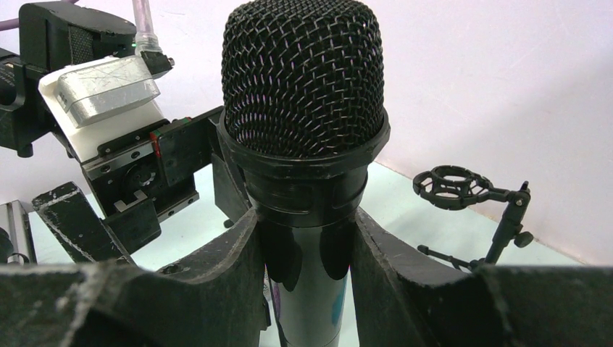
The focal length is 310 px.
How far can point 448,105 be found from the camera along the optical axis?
2.117 feet

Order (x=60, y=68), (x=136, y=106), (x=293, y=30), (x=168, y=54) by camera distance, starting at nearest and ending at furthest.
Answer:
(x=293, y=30)
(x=136, y=106)
(x=60, y=68)
(x=168, y=54)

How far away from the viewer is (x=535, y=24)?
1.626ft

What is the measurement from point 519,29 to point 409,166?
35.5 cm

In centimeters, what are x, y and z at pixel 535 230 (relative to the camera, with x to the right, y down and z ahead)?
(44.6, 11.2, 59.6)

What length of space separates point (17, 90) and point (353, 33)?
26.8 centimetres

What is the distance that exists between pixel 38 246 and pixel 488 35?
87.0 centimetres

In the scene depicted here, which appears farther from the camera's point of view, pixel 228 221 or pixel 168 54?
pixel 168 54

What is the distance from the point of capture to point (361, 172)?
9.3 cm

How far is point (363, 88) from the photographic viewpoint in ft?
0.261

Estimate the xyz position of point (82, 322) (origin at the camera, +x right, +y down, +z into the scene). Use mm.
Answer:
(-22, 15, 31)

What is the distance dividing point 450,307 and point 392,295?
0.020 m

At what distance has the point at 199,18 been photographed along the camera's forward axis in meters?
0.725

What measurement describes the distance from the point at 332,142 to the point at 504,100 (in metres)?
0.613

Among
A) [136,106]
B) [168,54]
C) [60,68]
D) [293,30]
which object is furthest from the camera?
[168,54]

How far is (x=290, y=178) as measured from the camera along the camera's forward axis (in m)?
0.083

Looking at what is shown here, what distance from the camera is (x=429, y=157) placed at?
2.355 ft

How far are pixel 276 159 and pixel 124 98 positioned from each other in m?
0.131

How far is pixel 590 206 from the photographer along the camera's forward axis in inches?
20.45

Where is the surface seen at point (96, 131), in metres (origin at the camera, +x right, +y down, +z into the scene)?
(-0.126, -0.025, 0.186)

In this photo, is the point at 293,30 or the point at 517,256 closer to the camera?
the point at 293,30

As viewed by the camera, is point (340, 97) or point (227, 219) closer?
point (340, 97)

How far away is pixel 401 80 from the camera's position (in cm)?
70.9
